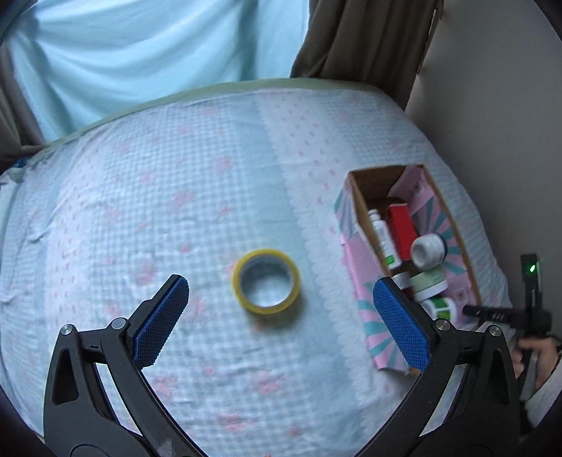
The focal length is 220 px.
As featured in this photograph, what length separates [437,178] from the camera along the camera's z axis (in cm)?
45.9

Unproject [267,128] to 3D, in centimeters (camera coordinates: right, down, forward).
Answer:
(-3.2, -23.2, 47.4)

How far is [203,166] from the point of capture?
0.415 m

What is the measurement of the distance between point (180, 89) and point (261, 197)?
69.4 centimetres

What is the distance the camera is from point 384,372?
0.271 metres

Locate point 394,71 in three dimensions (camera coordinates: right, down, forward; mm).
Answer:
(455, -616, 620)

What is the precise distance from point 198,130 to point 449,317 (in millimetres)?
625

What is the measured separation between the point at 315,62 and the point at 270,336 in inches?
31.41

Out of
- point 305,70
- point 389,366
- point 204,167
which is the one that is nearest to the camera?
point 389,366

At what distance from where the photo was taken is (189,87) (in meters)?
0.703

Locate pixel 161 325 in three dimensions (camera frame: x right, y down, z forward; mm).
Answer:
(-52, 43, 79)

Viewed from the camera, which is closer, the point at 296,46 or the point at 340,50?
the point at 340,50

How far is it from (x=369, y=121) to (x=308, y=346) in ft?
1.842

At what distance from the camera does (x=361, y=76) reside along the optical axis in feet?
2.136

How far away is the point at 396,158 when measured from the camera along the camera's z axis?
18.52 inches

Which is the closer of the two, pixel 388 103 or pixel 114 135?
pixel 114 135

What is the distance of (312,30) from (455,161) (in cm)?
67.4

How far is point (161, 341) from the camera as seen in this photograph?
0.254 ft

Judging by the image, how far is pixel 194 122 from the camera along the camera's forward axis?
47.2 centimetres

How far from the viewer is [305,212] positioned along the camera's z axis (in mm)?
390

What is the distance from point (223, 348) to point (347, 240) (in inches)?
10.28

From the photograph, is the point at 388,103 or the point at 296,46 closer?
the point at 388,103

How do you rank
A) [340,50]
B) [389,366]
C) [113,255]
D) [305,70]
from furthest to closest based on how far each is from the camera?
1. [305,70]
2. [340,50]
3. [113,255]
4. [389,366]
